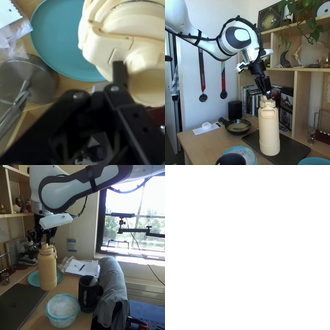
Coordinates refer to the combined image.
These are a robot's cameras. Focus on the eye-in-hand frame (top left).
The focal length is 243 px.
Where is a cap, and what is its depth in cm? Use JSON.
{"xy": [154, 72], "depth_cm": 15.5}
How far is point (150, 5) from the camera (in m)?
0.178
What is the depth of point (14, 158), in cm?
8.1
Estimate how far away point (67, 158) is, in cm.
10.3
